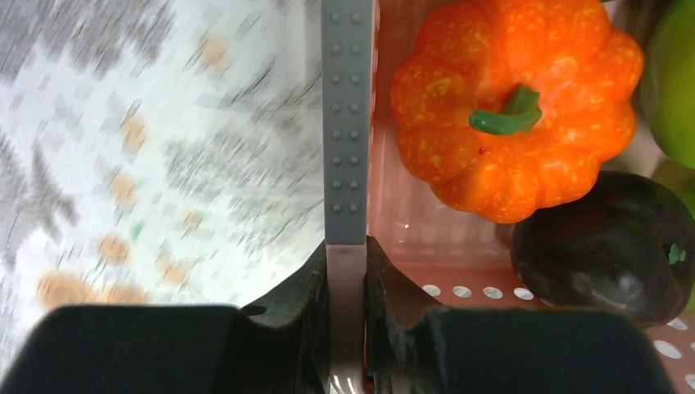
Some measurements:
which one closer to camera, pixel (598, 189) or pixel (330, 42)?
pixel (330, 42)
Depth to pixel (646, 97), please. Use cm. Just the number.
12.8
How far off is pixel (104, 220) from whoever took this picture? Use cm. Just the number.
20.6
